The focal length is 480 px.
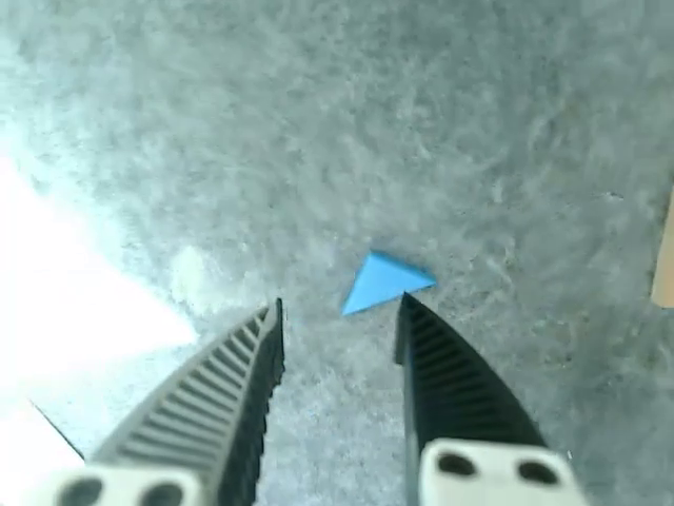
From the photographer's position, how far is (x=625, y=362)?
234 millimetres

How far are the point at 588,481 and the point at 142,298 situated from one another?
252mm

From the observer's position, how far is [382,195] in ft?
0.697

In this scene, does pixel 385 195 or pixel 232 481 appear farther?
pixel 385 195

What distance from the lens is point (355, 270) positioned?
0.224 m

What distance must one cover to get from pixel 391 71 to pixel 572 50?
0.072 metres

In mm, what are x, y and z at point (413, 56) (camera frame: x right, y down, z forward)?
(36, -78, 197)

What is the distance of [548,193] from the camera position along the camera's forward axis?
0.209 meters

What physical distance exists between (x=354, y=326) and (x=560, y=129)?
0.411ft

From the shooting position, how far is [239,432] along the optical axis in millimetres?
85

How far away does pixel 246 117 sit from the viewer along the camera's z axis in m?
0.207

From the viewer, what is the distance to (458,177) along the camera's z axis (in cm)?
20.8

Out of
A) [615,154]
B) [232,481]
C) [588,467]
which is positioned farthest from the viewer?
[588,467]

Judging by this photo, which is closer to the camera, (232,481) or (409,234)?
(232,481)

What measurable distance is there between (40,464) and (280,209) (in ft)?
0.663

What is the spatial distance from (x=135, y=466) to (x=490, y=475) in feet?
0.180

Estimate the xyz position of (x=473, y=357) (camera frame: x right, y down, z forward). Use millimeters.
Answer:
(31, 23, 102)

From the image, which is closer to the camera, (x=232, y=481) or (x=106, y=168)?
(x=232, y=481)

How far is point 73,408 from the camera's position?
0.256 meters

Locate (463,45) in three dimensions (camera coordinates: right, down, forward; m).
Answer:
(0.056, -0.082, 0.195)

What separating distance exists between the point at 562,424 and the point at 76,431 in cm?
25.8

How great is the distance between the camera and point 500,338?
9.13 inches

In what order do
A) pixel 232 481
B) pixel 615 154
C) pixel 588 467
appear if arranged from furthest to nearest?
pixel 588 467 > pixel 615 154 > pixel 232 481
